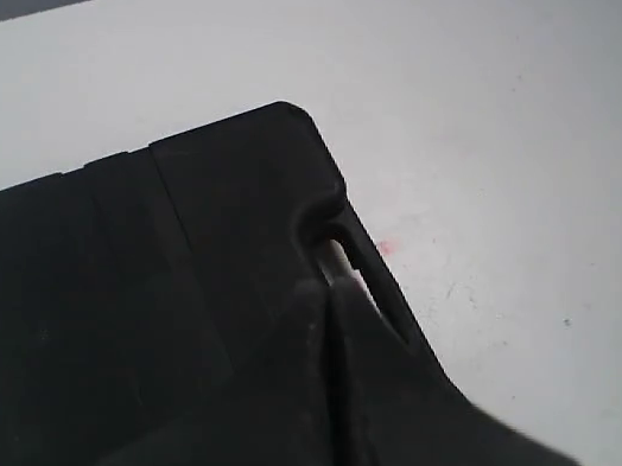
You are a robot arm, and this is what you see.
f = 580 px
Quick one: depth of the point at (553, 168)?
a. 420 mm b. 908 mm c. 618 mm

a. 420 mm

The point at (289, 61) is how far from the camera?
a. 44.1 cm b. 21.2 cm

a. 44.1 cm

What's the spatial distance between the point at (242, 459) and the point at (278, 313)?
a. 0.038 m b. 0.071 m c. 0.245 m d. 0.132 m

c. 0.245 m

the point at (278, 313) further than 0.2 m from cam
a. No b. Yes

b. Yes

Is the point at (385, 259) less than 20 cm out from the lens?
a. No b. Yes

a. No

